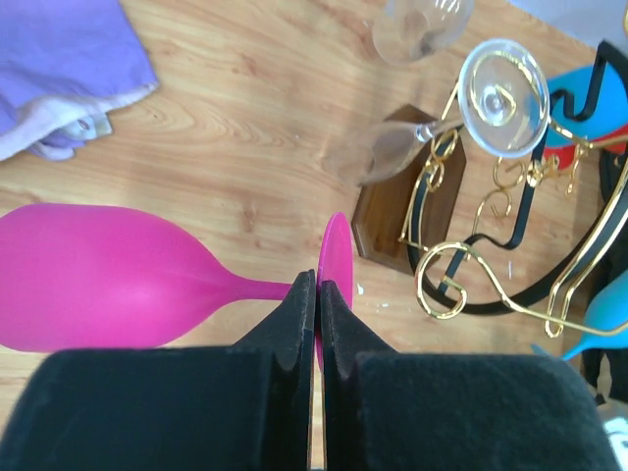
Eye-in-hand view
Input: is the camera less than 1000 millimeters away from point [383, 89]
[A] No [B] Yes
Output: [B]
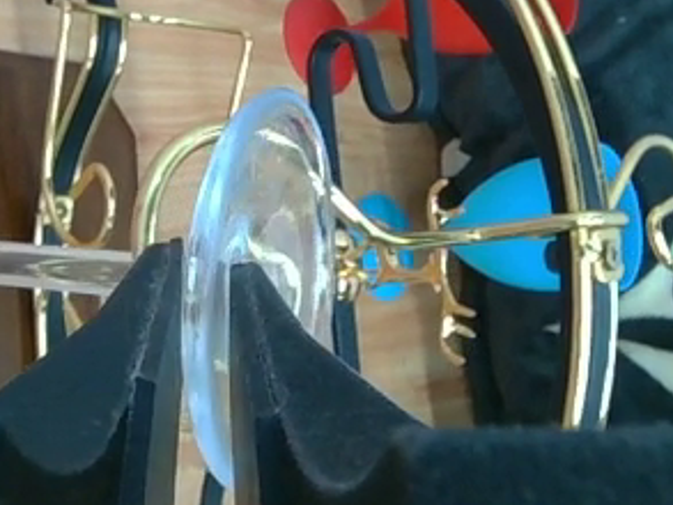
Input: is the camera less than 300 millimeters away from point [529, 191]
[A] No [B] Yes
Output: [A]
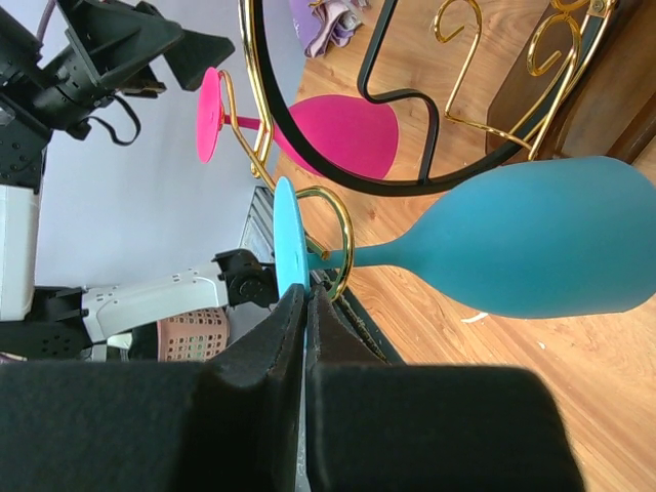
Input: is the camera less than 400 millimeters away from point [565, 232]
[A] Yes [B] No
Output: [A]
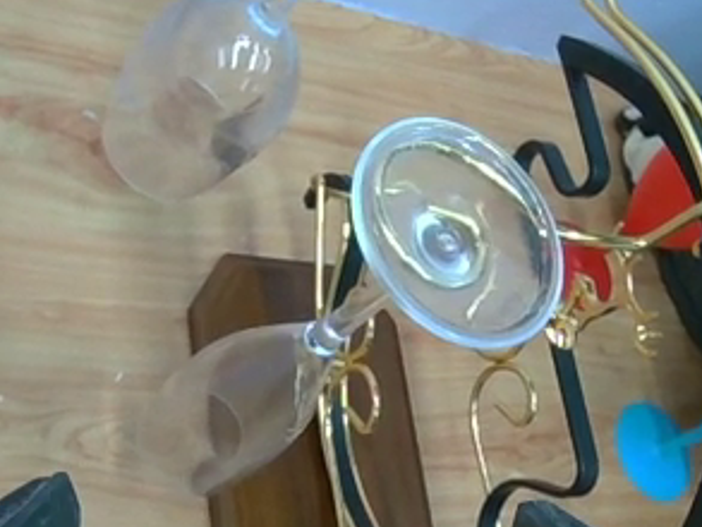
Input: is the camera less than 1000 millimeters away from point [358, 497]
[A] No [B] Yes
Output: [B]
